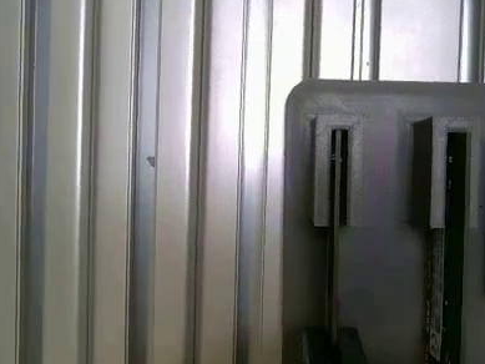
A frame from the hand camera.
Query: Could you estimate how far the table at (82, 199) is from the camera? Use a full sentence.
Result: The estimated depth of the table at (82, 199) from the camera is 18.6 cm.
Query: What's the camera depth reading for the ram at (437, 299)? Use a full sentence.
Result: In camera coordinates, the ram at (437, 299) has a depth of 15.8 cm.
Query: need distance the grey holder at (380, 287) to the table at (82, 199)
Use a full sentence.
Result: Measured in 3D, the distance from the grey holder at (380, 287) to the table at (82, 199) is 11.3 cm.
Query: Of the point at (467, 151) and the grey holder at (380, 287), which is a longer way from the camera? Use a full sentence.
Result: As for the point at (467, 151) and the grey holder at (380, 287), the farther away is the grey holder at (380, 287).
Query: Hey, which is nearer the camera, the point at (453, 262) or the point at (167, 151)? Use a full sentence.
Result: The point at (453, 262) and the point at (167, 151) differ in depth, and the closer of them is the point at (453, 262).
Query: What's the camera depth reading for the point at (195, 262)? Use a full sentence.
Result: From where the picture was taken, the point at (195, 262) is about 18.5 cm away.
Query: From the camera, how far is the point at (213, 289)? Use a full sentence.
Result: Measured from the camera, the point at (213, 289) is 18.3 cm away.
